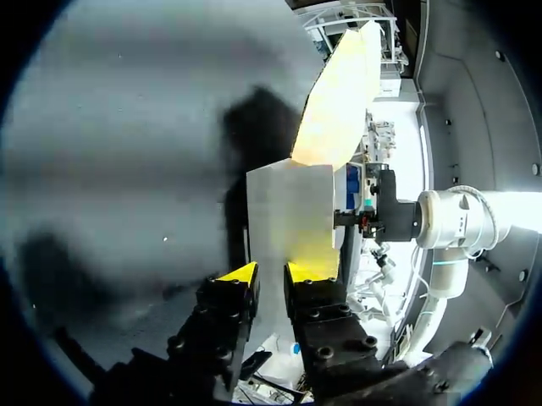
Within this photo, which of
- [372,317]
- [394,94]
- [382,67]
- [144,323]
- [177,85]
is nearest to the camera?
[144,323]

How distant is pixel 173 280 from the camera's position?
3.61 inches

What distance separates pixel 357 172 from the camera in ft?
13.271

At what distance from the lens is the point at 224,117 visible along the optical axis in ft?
0.420

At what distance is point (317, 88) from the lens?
0.096m

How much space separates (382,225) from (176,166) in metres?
0.260

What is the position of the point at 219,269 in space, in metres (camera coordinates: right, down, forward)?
(-0.041, 0.055, 0.128)

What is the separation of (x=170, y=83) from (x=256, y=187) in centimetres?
9.9

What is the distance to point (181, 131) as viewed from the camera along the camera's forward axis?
0.318 feet

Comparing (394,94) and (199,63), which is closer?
(199,63)

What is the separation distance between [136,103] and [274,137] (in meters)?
0.151

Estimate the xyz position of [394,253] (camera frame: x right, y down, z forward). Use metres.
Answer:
(3.303, 1.493, 3.873)

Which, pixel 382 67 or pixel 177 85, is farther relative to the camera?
pixel 382 67

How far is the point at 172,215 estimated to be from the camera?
0.095 metres

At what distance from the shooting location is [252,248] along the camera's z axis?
140mm

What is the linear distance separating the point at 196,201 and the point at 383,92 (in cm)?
476.8

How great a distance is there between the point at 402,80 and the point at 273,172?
18.163 ft

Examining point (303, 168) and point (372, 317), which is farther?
point (372, 317)

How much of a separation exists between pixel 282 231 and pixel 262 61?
195 millimetres

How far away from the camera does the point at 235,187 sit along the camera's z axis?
0.470 ft

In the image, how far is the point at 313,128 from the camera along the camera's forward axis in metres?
0.122

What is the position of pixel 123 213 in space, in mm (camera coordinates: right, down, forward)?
(-76, 8, 67)

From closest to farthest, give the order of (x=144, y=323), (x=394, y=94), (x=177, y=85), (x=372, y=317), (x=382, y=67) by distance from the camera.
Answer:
(x=144, y=323)
(x=177, y=85)
(x=372, y=317)
(x=382, y=67)
(x=394, y=94)
